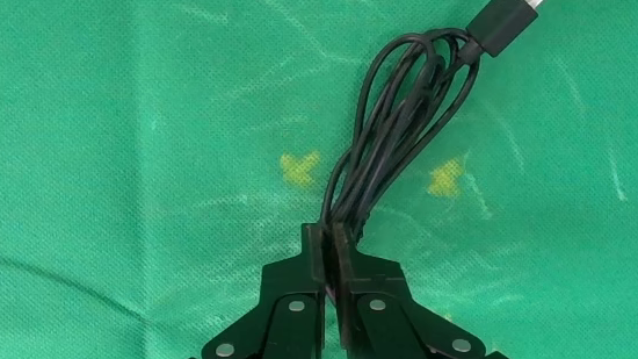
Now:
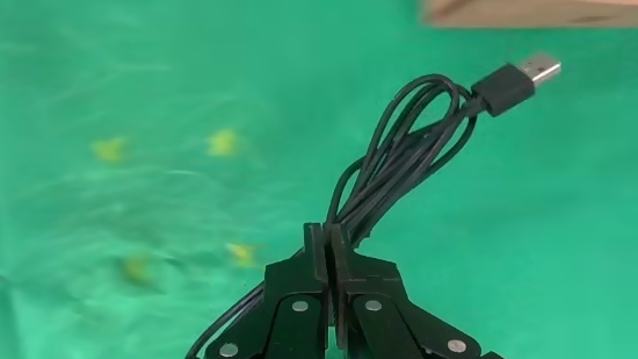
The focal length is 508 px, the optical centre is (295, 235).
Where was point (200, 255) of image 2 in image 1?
hidden
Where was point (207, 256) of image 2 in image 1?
hidden
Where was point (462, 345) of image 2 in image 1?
on the gripper
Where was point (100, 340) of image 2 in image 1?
out of view
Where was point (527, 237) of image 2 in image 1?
out of view
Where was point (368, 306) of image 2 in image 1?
on the gripper
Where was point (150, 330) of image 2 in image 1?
out of view
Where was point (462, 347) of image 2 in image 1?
on the gripper
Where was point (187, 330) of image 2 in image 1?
out of view
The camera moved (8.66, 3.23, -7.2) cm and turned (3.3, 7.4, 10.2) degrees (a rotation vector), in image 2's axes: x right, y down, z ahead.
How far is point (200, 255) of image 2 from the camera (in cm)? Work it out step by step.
Same point in image 1: hidden, so can't triangulate
Depth ≈ 28.5 cm
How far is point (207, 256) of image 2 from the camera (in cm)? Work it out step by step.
Same point in image 1: hidden, so can't triangulate
Depth ≈ 28.6 cm
